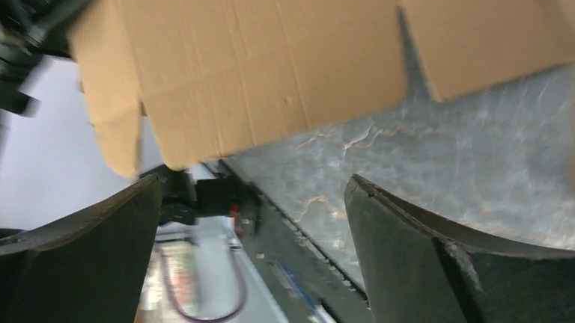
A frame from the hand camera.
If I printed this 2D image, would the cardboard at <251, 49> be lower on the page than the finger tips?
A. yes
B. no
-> B. no
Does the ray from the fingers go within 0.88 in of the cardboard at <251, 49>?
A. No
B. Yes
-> B. Yes
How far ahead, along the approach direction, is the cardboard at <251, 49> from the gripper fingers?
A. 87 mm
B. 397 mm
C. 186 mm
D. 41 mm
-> A. 87 mm
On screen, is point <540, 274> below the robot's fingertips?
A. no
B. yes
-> B. yes
